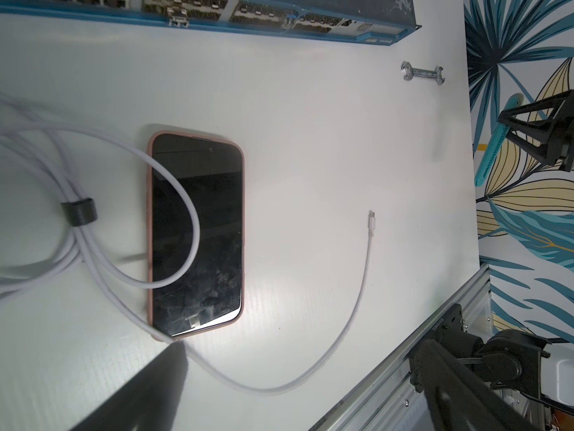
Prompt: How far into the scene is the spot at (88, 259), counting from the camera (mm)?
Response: 165 mm

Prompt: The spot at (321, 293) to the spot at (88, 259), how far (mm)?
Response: 220 mm

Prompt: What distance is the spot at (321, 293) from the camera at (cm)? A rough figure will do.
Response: 29 cm

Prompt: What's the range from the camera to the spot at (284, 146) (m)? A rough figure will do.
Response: 0.26 m

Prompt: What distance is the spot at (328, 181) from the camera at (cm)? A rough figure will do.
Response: 29 cm

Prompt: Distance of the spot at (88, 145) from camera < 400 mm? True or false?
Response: True

